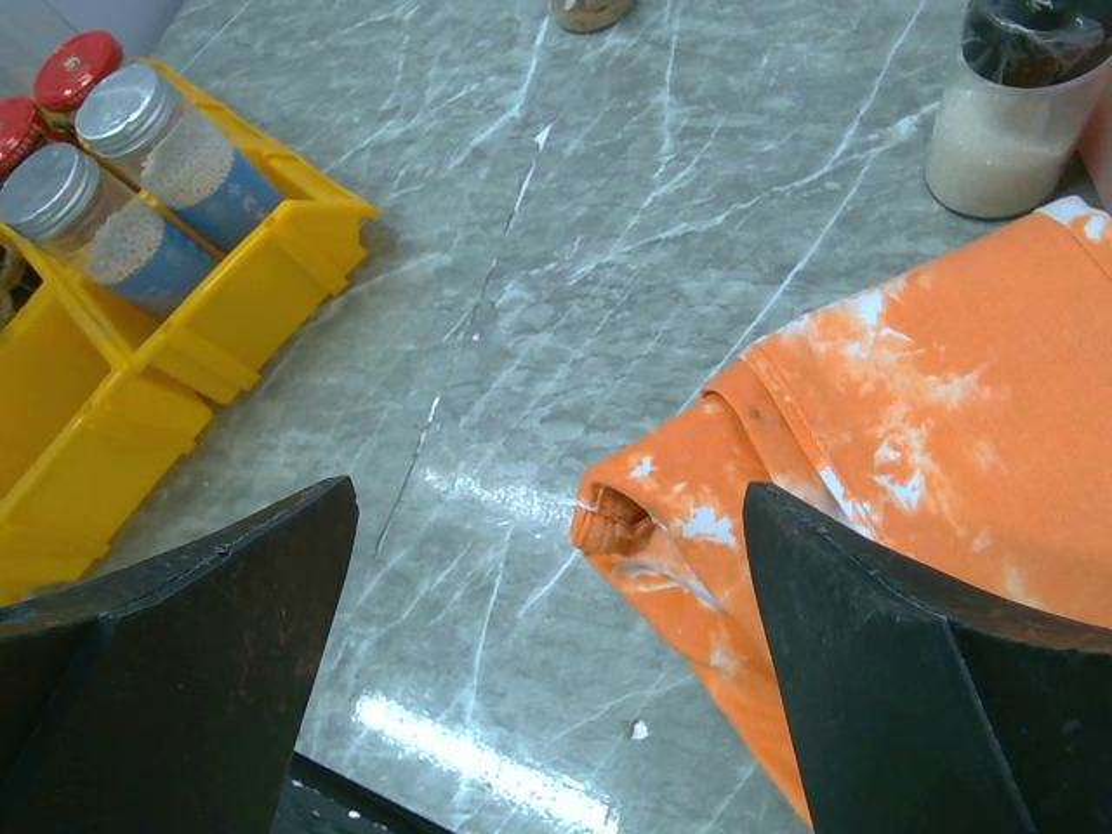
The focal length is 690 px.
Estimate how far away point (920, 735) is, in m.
0.073
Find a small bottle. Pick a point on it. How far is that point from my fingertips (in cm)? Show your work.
Where the fingertips would meet: pixel (544, 498), depth ≈ 14.9 cm
Small bottle: pixel (136, 120), depth ≈ 37.4 cm
Ahead = object depth - fingertip depth = 37.4 - 14.9 = 22.5 cm
Right of the fingertips ≈ -23.4 cm
Down from the fingertips ≈ -18.1 cm
Total distance = √(ahead² + right² + down²) = √(22.5² + (-23.4)² + (-18.1)²) = 37.2 cm
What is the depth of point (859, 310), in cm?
31.8
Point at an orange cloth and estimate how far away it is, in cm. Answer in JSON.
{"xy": [935, 407], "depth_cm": 29.3}
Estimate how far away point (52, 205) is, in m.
0.366
